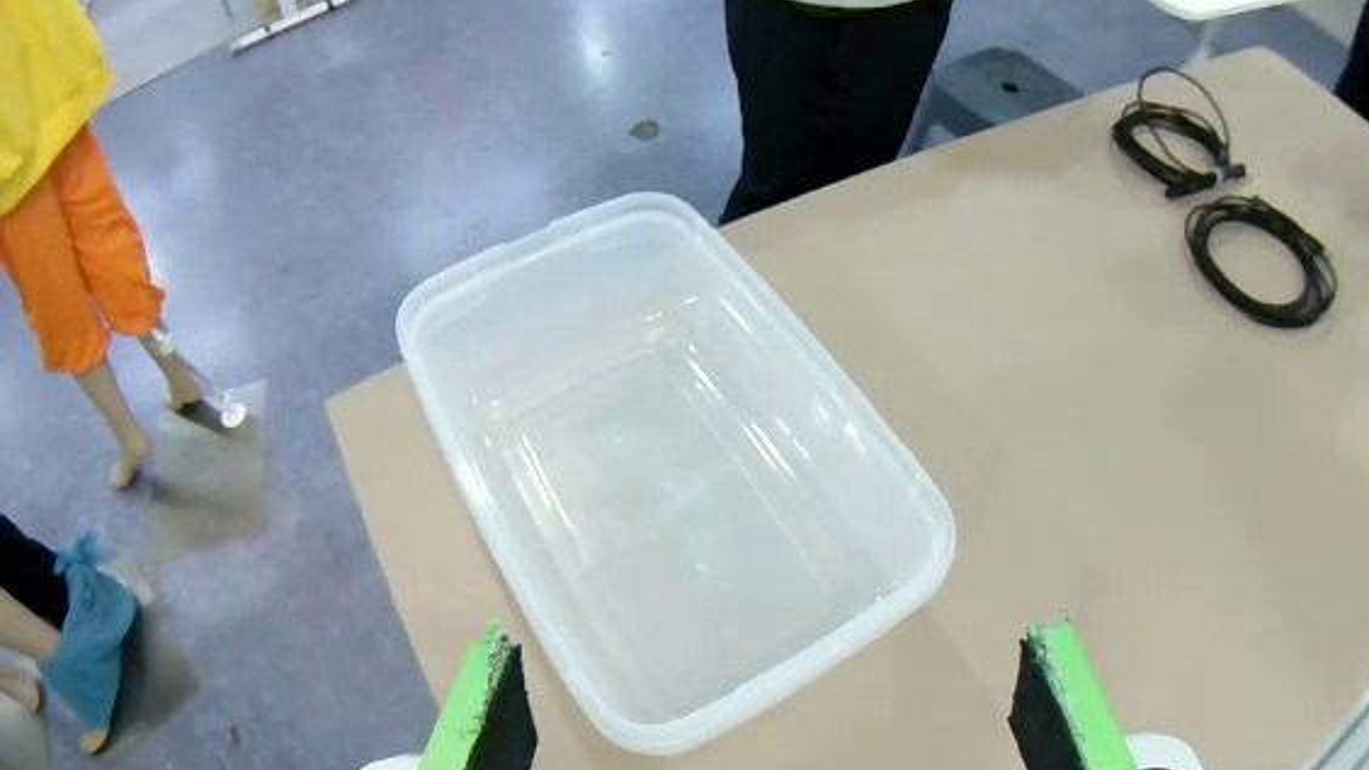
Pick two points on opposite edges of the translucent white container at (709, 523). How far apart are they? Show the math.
Actual span ~ 21.4 cm
Opposite edges: (494, 556), (829, 354)
Span in pixels = sqrt((829 - 494)**2 + (556 - 354)**2) = 391 px
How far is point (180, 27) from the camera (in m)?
2.615
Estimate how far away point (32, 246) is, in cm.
106.9
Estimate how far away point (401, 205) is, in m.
2.014
